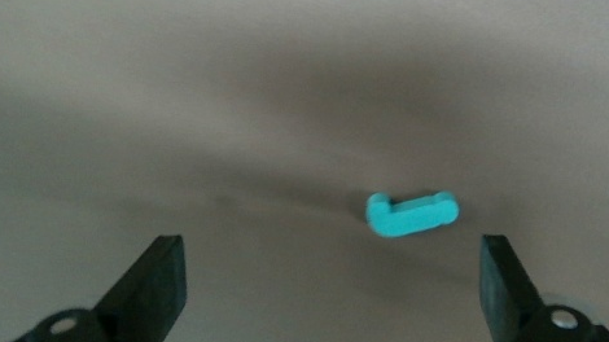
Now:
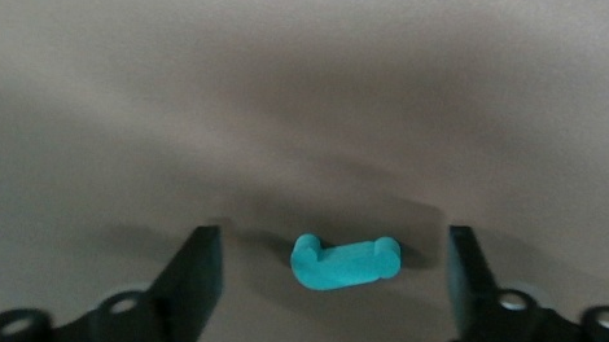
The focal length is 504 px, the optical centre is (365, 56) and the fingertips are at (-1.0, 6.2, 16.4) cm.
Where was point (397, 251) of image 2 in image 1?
[454, 202]
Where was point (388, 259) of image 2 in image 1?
[447, 209]
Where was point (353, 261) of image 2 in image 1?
[418, 212]
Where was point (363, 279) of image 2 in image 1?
[427, 225]
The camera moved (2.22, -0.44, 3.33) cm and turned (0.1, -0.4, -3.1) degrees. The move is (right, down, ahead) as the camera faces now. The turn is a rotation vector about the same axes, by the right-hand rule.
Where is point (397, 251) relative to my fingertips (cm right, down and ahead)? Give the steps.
Match in image 1: (454, 202)
Lens distortion: small
Without the rotation = (454, 202) rotated by (-0.1, 0.4, 3.1) degrees = (450, 208)
Shift in x = 450 - 397 = 53 px
Pixels from centre = 450 - 365 = 85 px
Depth = (focal length · move right - pixels from centre · move ahead) / shift = (504 · 2.22 - 85 · 3.33) / 53 = (1118.88 - 283.05) / 53 = 835.83 / 53 = 15.8 cm
Right of the camera = (x - centre x) · depth / focal length = (397 - 365) · 15.8 / 504 = 1.0 cm
Down from the camera = (y - centre y) · depth / focal length = (251 - 56) · 15.8 / 504 = 6.1 cm
From the fingertips = (right, down, depth) - fingertips = (1.0, 6.1, 15.8) - (-1.0, 6.2, 16.4) = (2.0, -0.1, -0.6) cm
Would closing now pinch that exact spot? maybe
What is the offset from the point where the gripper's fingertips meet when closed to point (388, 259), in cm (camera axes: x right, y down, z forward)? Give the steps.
Match in image 1: (447, 209)
Lens distortion: small
Without the rotation = (447, 209) rotated by (-0.1, 0.4, 3.1) degrees = (442, 214)
Shift in x = 442 - 388 = 54 px
Pixels from centre = 442 - 365 = 77 px
Depth = (focal length · move right - pixels from centre · move ahead) / shift = (504 · 2.22 - 77 · 3.33) / 54 = (1118.88 - 256.41) / 54 = 862.47 / 54 = 16.0 cm
Right of the camera = (x - centre x) · depth / focal length = (388 - 365) · 16.0 / 504 = 0.7 cm
Down from the camera = (y - centre y) · depth / focal length = (259 - 56) · 16.0 / 504 = 6.4 cm
From the fingertips = (right, down, depth) - fingertips = (0.7, 6.4, 16.0) - (-1.0, 6.2, 16.4) = (1.7, 0.2, -0.4) cm
Would closing now pinch that exact spot? yes
